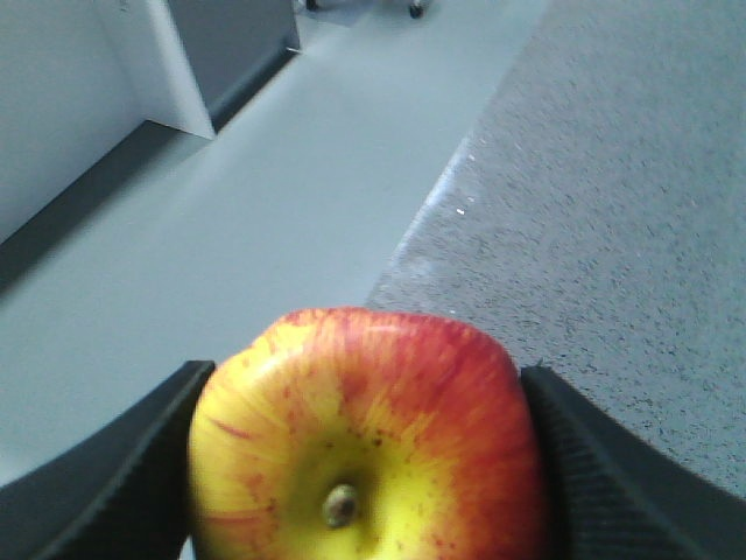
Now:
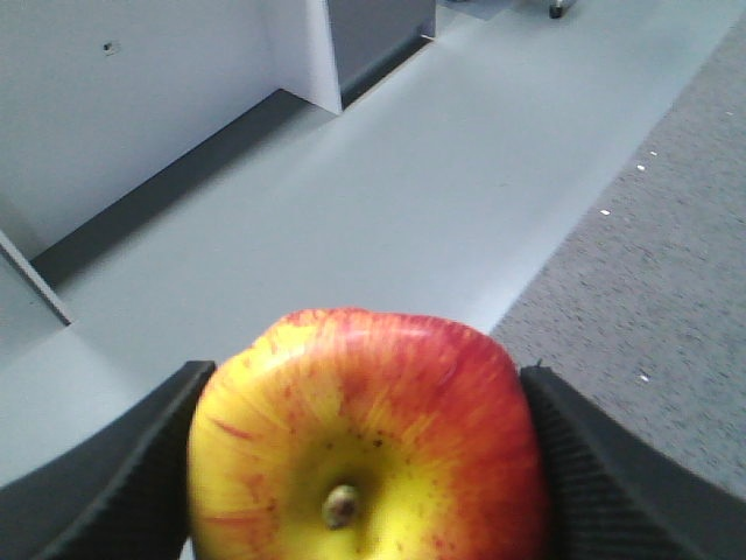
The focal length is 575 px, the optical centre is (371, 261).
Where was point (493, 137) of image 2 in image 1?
[371, 140]
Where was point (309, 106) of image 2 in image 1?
[180, 134]
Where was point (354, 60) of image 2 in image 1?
[220, 81]
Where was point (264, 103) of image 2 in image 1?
[130, 137]
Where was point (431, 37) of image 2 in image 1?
[297, 50]
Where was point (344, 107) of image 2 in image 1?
[217, 131]
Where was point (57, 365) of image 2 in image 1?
out of view
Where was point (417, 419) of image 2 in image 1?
moved
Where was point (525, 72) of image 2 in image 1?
[393, 74]
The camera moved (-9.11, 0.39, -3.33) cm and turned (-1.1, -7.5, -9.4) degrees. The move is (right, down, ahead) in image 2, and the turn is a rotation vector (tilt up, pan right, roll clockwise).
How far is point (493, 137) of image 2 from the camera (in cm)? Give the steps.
Match in image 1: (371, 140)
Lens distortion: small
Corrected for the turn = (371, 140) rotated by (1.1, 7.5, 9.4) degrees = (468, 135)
Shift in x = 468 - 493 = -25 px
Pixels from centre = 468 - 371 = 97 px
Depth = (focal length * move right - pixels from centre * move ahead) / shift = (575 * (-9.11) - 97 * (-3.33)) / (-25) = (-5238.25 - (-323.01)) / (-25) = -4915.24 / (-25) = 196.6 cm
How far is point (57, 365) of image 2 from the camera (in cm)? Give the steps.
Match in image 1: out of view, so can't triangulate
Depth by eye: about 153.5 cm
